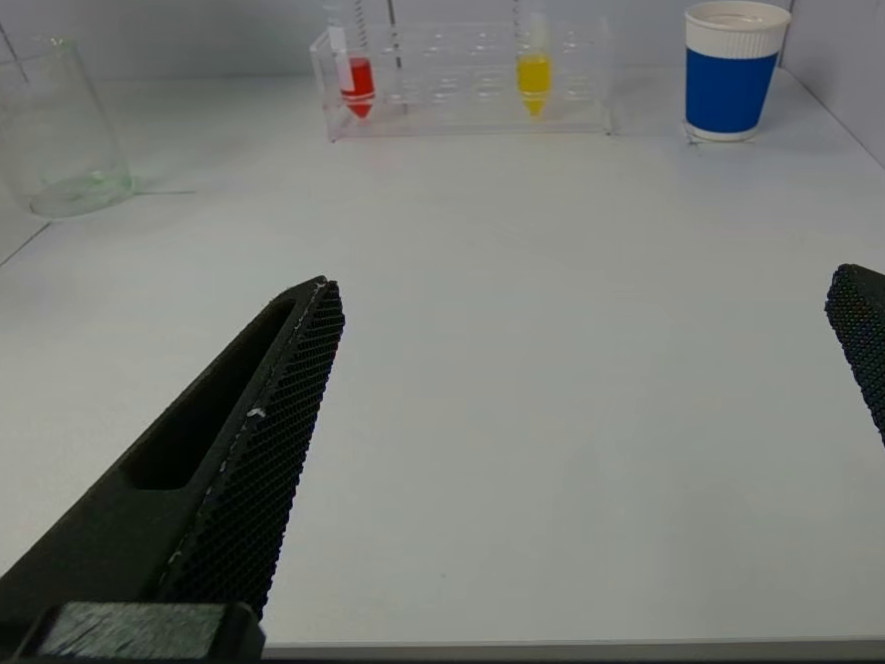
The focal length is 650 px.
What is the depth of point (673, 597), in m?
0.225
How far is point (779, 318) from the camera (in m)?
0.345
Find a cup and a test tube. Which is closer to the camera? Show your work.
Cup: at (736, 29), depth ~ 45.9 cm
Test tube: at (532, 14), depth ~ 59.1 cm
Depths: 45.9 < 59.1
Closer to the camera: cup
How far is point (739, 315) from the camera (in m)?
0.349
